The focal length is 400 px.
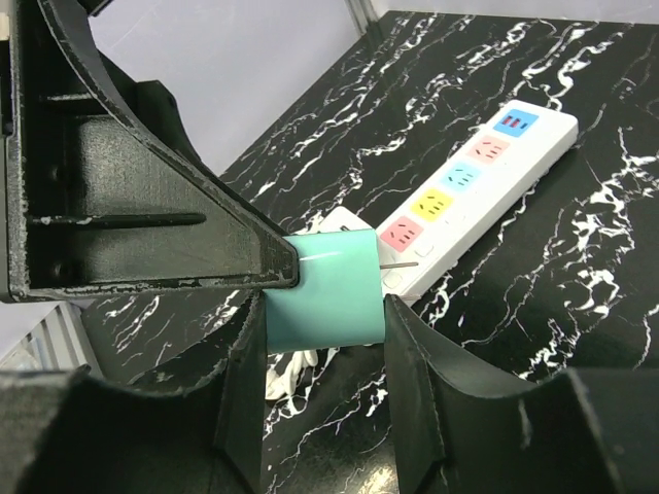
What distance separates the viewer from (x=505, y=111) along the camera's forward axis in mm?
427

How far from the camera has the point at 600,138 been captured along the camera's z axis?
39.7 cm

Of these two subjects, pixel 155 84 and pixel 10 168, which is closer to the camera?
pixel 10 168

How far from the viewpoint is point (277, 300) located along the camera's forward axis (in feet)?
0.454

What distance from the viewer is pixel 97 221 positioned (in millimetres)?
126

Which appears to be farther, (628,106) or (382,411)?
(628,106)

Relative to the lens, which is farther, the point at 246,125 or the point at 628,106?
the point at 246,125

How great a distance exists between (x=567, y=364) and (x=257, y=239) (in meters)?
0.281

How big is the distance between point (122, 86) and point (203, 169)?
5.4cm

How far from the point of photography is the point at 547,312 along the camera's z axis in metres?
0.330

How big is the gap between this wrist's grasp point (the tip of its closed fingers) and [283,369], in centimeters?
27.4

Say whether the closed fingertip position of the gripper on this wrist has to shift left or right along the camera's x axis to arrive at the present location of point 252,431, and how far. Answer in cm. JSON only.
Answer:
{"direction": "left", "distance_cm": 2.0}

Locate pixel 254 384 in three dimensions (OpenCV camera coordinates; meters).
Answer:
(-0.022, 0.037, 0.111)

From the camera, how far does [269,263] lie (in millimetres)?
130

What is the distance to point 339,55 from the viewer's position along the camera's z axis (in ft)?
2.347

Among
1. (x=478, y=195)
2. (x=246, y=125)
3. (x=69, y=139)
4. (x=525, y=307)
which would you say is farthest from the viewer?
(x=246, y=125)

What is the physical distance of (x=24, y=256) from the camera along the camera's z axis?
0.114 m

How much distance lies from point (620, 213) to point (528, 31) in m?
0.316

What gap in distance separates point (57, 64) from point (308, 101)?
57.2 cm

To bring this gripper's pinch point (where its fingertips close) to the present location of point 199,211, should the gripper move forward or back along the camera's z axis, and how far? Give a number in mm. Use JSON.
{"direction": "back", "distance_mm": 19}

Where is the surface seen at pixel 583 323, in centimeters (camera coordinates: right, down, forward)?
(19.6, 5.7, 31.4)

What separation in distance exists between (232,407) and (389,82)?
59.3cm

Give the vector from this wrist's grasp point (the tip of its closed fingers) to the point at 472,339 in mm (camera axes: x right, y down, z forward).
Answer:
(120, 56, 195)

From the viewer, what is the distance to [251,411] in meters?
0.106

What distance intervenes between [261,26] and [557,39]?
0.438 m

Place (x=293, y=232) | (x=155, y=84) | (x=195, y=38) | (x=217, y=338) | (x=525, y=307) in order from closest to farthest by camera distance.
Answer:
(x=217, y=338)
(x=155, y=84)
(x=525, y=307)
(x=293, y=232)
(x=195, y=38)

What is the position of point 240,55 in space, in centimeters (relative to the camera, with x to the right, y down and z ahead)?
(-15.1, -31.9, 65.1)
